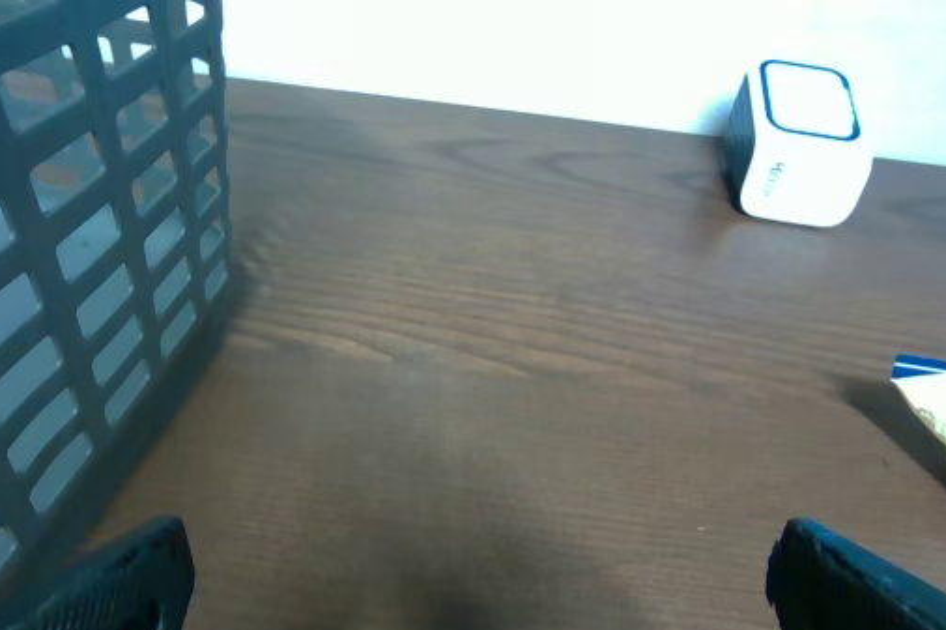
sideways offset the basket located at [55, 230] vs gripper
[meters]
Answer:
0.113 left
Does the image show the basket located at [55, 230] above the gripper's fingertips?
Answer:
yes
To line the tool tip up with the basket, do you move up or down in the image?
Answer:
up
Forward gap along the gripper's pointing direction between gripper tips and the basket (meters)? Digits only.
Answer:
0.087
